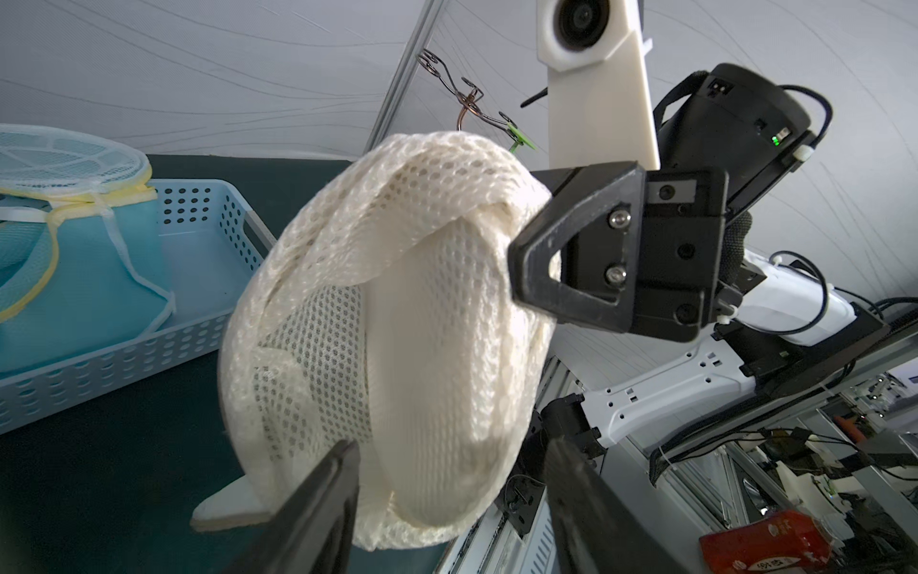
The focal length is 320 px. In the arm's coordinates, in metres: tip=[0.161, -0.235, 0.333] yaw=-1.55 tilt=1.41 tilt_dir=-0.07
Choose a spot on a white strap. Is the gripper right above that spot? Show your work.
White strap: at (110, 222)
Spot straight below the gripper: (453, 460)
Gap right in the image ≈ -0.278 m
Gap up in the image ≈ 0.257 m
Image right, in the arm's axes = (cos(yaw), sin(yaw)) = (cos(-1.55), sin(-1.55)) = (0.021, -1.000)
Image up, in the arm's axes = (-sin(yaw), cos(yaw)) = (1.000, 0.021)
Move = gap right × image right + gap up × image up = -0.278 × (0.021, -1.000) + 0.257 × (1.000, 0.021) = (0.251, 0.283) m
Goal = tip + move = (0.161, -0.235) + (0.251, 0.283) = (0.412, 0.048) m
Length of the move = √(0.251² + 0.283²) = 0.378 m
Lined up (within 0.02 m)? 0.378 ≥ 0.02, so no
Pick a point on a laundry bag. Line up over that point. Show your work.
Laundry bag: at (84, 273)
Spot straight below the gripper: (453, 460)
Gap right in the image ≈ -0.260 m
Gap up in the image ≈ 0.202 m
Image right, in the arm's axes = (cos(yaw), sin(yaw)) = (cos(-1.55), sin(-1.55)) = (0.021, -1.000)
Image up, in the arm's axes = (-sin(yaw), cos(yaw)) = (1.000, 0.021)
Move = gap right × image right + gap up × image up = -0.260 × (0.021, -1.000) + 0.202 × (1.000, 0.021) = (0.197, 0.264) m
Goal = tip + move = (0.161, -0.235) + (0.197, 0.264) = (0.358, 0.029) m
Length of the move = √(0.197² + 0.264²) = 0.329 m
Lined up already (within 0.02 m)? 0.329 ≥ 0.02, so no
